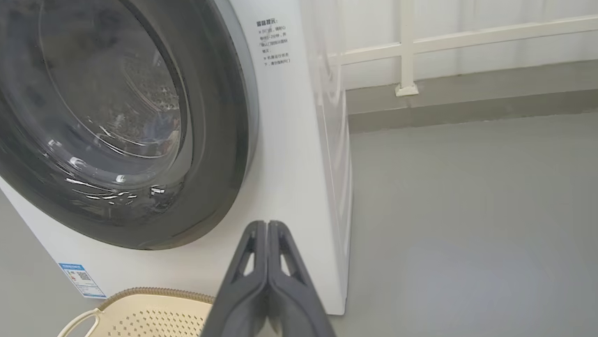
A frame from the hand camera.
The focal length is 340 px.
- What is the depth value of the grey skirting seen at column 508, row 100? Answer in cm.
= 108.3
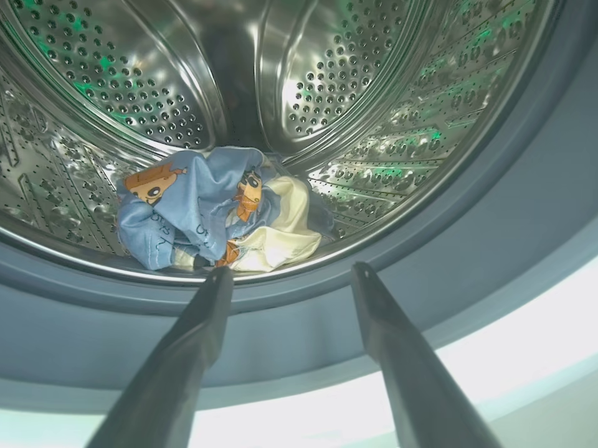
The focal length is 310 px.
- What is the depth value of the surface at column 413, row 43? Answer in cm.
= 36.1
